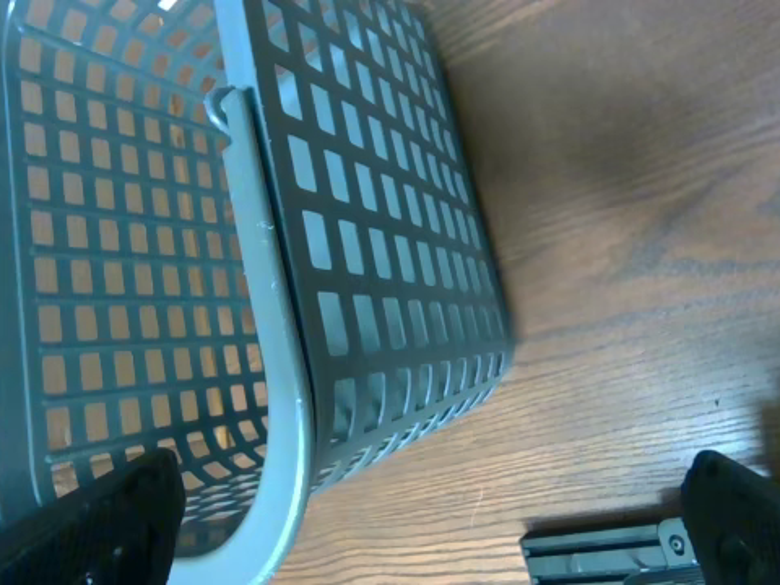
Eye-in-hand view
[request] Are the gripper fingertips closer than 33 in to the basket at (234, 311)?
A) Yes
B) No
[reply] A
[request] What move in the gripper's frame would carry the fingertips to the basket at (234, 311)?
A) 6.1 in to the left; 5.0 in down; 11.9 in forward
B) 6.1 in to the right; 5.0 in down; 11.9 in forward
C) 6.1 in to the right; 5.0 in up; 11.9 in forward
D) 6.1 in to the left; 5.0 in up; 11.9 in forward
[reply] A
